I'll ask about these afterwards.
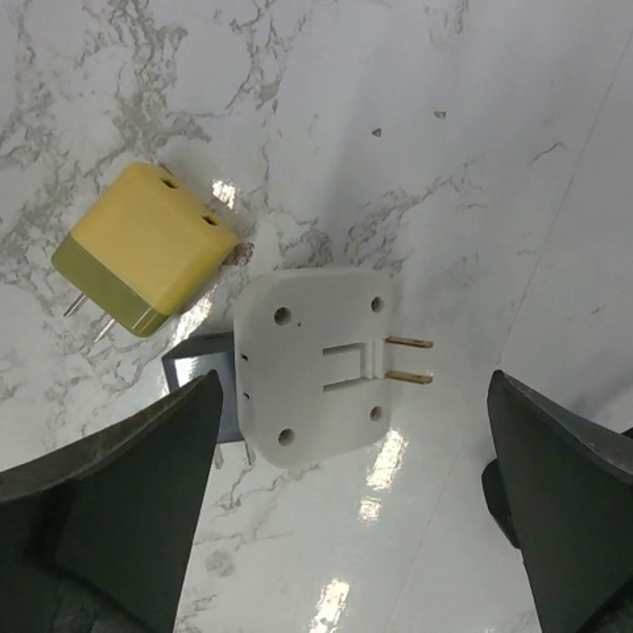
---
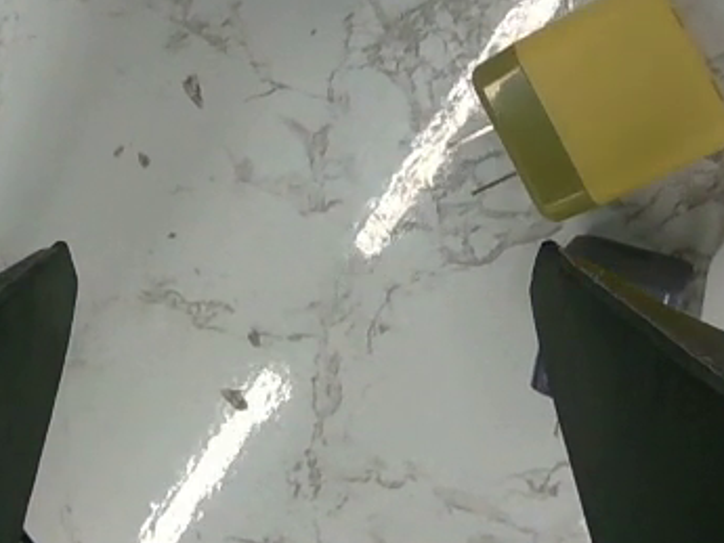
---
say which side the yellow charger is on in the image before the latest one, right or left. left
